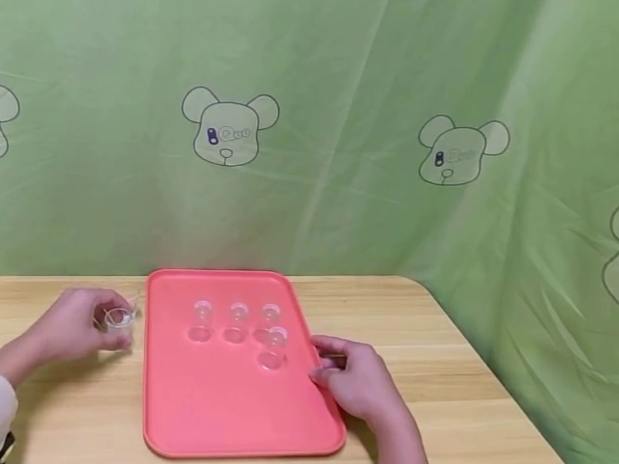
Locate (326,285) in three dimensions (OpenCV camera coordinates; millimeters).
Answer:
(23, 92, 798)

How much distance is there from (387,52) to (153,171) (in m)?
0.33

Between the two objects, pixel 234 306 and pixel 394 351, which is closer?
pixel 234 306

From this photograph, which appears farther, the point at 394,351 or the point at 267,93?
the point at 394,351

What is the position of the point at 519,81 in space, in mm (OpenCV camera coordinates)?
(261, -215, 670)

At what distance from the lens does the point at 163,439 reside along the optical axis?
511mm

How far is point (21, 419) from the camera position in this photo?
48.0cm

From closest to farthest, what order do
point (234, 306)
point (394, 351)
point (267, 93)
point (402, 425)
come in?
point (402, 425) → point (267, 93) → point (234, 306) → point (394, 351)

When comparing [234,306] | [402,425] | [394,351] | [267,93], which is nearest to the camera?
[402,425]

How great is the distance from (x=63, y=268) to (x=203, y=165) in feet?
0.92

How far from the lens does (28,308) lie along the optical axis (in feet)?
2.09

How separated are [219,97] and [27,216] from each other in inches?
12.55

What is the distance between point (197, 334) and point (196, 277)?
0.11 m

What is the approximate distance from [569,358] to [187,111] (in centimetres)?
53.3

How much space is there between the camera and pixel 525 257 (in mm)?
681

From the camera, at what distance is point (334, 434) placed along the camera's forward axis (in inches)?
22.63

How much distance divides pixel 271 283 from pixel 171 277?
6.05 inches

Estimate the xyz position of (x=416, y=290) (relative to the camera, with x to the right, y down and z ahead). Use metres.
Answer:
(0.162, 0.101, 0.846)

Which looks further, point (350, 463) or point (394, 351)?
point (394, 351)

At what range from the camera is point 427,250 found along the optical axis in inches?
33.49

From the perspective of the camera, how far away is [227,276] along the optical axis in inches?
29.34

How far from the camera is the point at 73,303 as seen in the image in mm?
504

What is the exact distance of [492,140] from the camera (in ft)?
2.34
